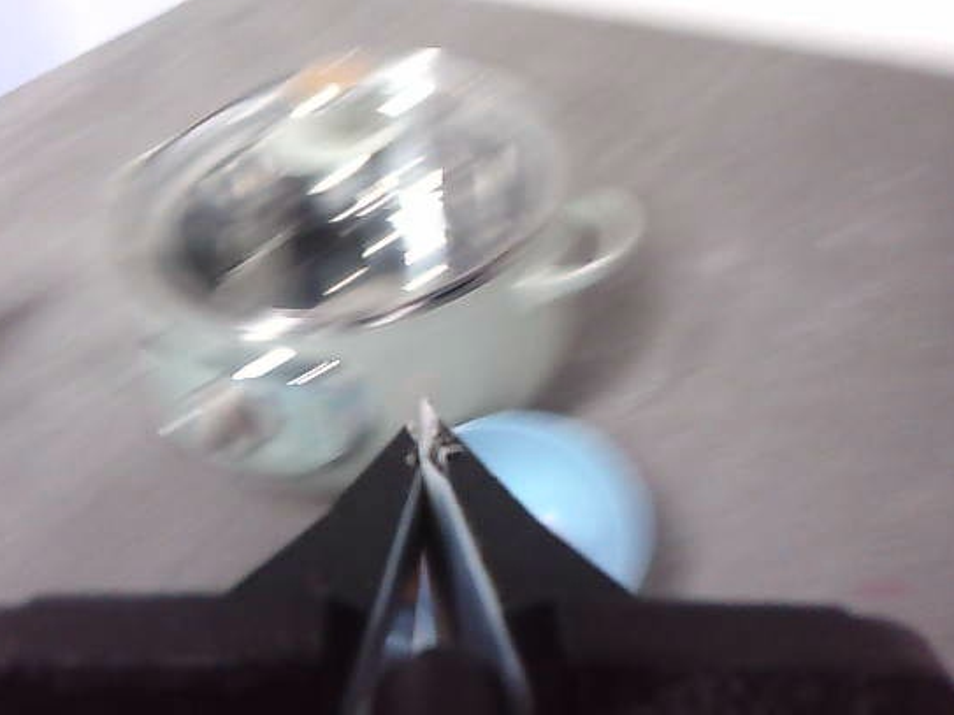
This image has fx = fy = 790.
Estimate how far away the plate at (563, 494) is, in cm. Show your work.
Real size ≈ 10.3 cm
Edge pixels: (505, 412), (650, 557)
Apparent size = √((650 - 505)² + (557 - 412)²) = 205 px
Distance = focal length · real size / apparent size = 790 · 10.3 / 205 = 39.7 cm
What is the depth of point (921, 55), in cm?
70.7
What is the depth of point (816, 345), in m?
0.484
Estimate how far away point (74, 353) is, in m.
0.548
